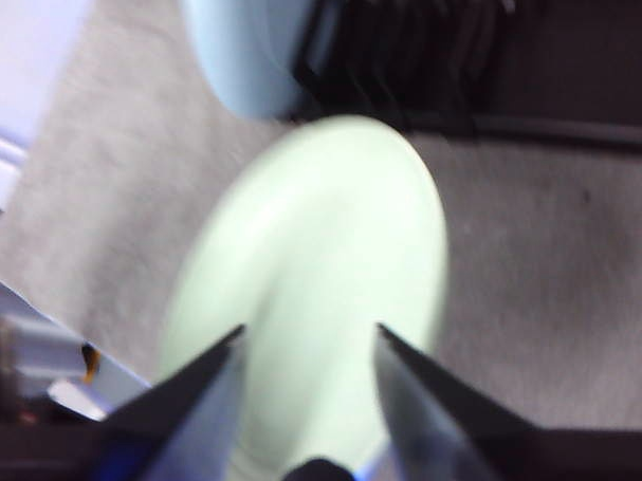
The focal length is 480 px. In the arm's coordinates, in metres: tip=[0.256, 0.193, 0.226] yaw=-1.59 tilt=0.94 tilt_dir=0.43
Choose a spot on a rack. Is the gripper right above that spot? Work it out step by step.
Rack: at (462, 55)
Going straight down, the gripper lands at: (483, 413)
Offset right in the image ≈ 0.037 m (as if seen from straight overhead; perspective puts the point's pixel left of the landing spot)
Offset up in the image ≈ 0.199 m
Image right, in the arm's axes = (cos(yaw), sin(yaw)) = (cos(-1.59), sin(-1.59)) = (-0.019, -1.000)
Image up, in the arm's axes = (-sin(yaw), cos(yaw)) = (1.000, -0.019)
Move = offset right * image right + offset up * image up = 0.037 * (-0.019, -1.000) + 0.199 * (1.000, -0.019) = (0.198, -0.041) m
Goal = tip + move = (0.256, 0.193) + (0.198, -0.041) = (0.454, 0.152) m
Distance to move = sqrt(0.198^2 + (-0.041)^2) = 0.202 m
Lined up (within 0.02 m)? 0.202 >= 0.02, so no
